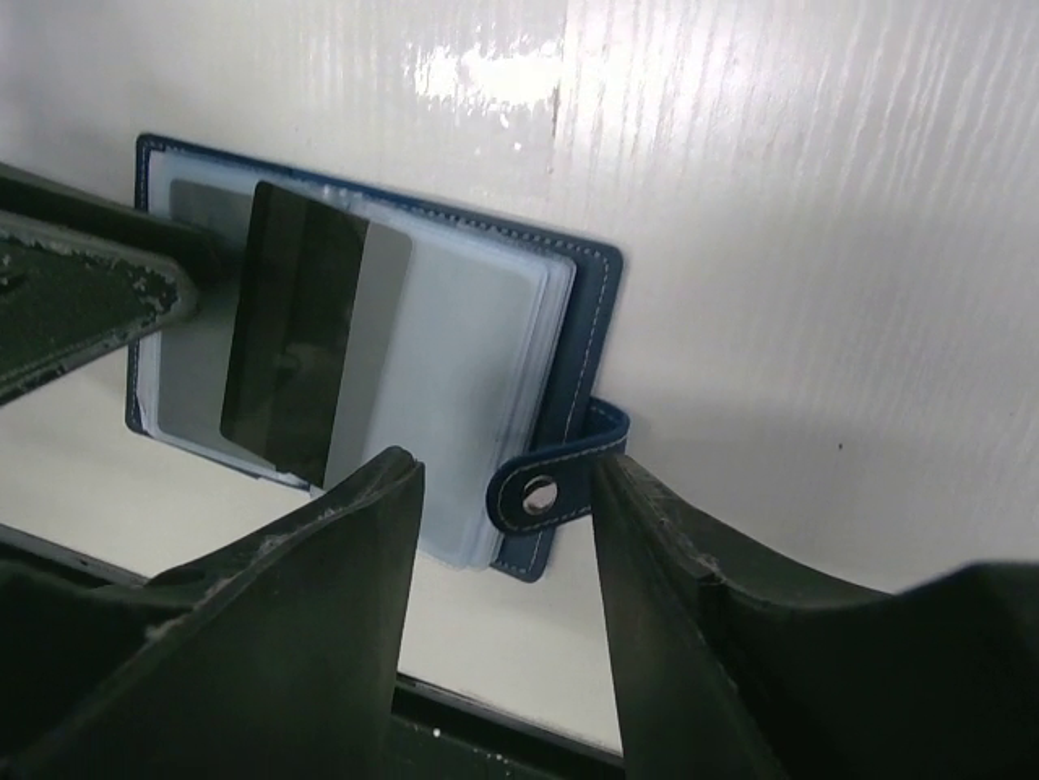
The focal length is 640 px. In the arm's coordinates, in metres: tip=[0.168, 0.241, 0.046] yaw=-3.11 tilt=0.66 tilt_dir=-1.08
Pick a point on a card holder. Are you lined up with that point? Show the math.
Card holder: pixel (539, 491)
Going straight down, the gripper lands at: (504, 464)
Error right in the picture ~ 0.008 m
Error up in the picture ~ -0.007 m
Picture right, in the arm's axes = (cos(yaw), sin(yaw)) = (cos(-3.11), sin(-3.11)) = (-1.000, -0.032)
Picture up, in the arm's axes = (-sin(yaw), cos(yaw)) = (0.032, -1.000)
Move = error right * picture right + error up * picture up = 0.008 * (-1.000, -0.032) + (-0.007) * (0.032, -1.000) = (-0.008, 0.007) m
Target = tip + move = (0.168, 0.241) + (-0.008, 0.007) = (0.160, 0.248) m
Length of the move = sqrt((-0.008)**2 + 0.007**2) = 0.011 m
Lined up (within 0.02 m)? 0.011 < 0.02, so yes
